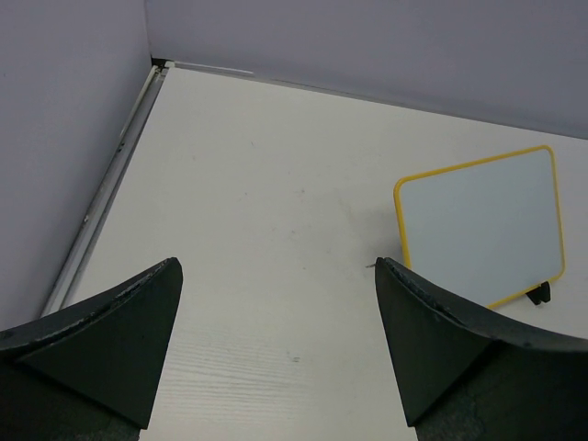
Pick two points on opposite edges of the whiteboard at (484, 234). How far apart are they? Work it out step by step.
Actual span ≈ 21.2 cm
Endpoints: (468, 162), (501, 303)
Apparent span = sqrt((501 - 468)^2 + (303 - 162)^2) = 145 px
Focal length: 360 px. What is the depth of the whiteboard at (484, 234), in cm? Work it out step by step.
Depth = focal length * actual span / apparent span = 360 * 21.2 / 145 = 52.6 cm
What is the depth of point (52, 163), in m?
0.463
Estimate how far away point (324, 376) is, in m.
0.444
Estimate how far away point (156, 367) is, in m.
0.123
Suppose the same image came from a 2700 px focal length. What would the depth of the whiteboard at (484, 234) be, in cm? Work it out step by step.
Depth = focal length * actual span / apparent span = 2700 * 21.2 / 145 = 394.8 cm
